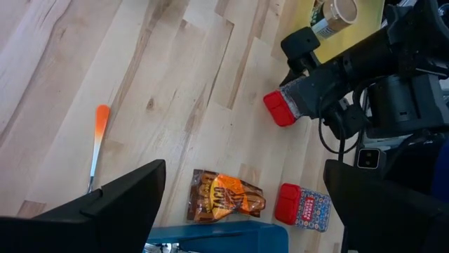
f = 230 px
Estimate how far the red lid at pixel (x=280, y=108) sits to the left or right of the gripper tips. Answer in mm.
=> 82 mm to the right
sideways offset the orange-handled utensil at pixel (x=100, y=123) vs gripper
Answer in mm.
=> 180 mm to the left
